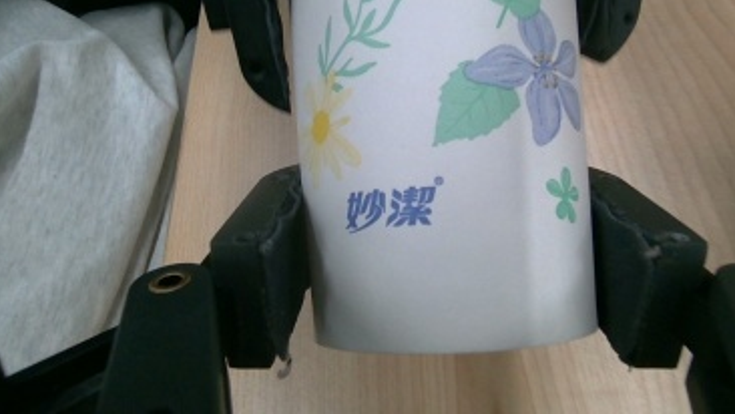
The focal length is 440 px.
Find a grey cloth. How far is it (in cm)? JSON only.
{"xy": [83, 77], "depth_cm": 19.3}
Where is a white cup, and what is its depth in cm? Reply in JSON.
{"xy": [438, 91], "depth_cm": 6.8}
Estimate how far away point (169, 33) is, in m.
0.27
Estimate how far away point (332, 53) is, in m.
0.07
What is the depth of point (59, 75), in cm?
18.8
